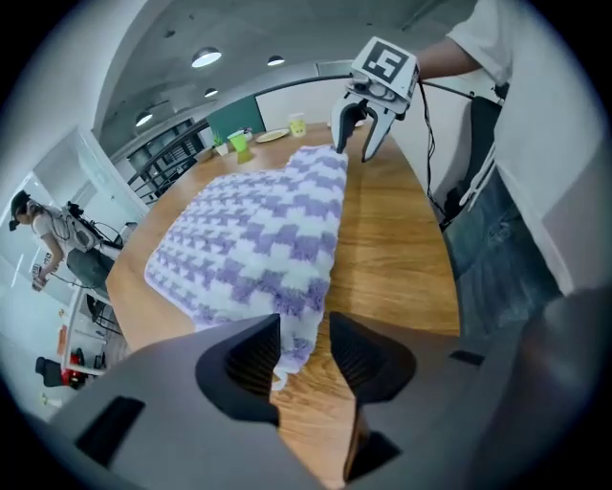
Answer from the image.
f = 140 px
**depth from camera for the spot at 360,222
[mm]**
186 millimetres

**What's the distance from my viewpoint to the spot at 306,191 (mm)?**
198 millimetres

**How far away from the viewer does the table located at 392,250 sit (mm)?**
155 millimetres

